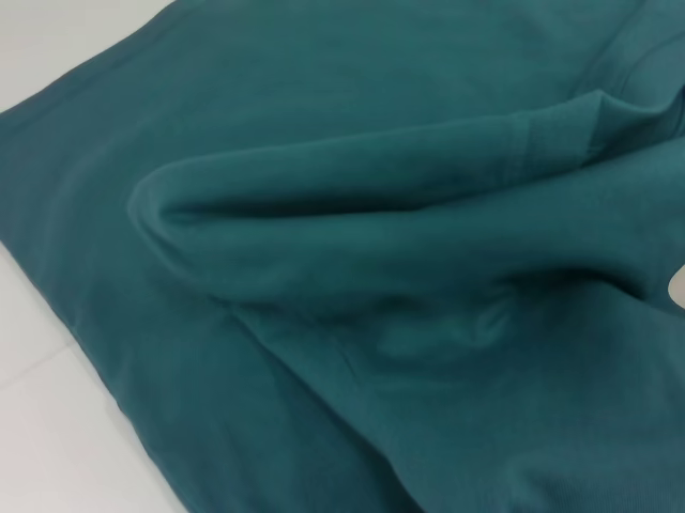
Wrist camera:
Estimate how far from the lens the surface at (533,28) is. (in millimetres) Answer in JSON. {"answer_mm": 364}
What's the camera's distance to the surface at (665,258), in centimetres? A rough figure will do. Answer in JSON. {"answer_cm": 25}
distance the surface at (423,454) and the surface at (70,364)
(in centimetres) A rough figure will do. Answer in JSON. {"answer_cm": 15}
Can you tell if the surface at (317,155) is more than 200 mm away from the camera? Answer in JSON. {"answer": true}
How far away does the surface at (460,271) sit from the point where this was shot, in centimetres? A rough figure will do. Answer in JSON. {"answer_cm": 26}
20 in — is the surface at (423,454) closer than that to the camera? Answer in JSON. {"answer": true}
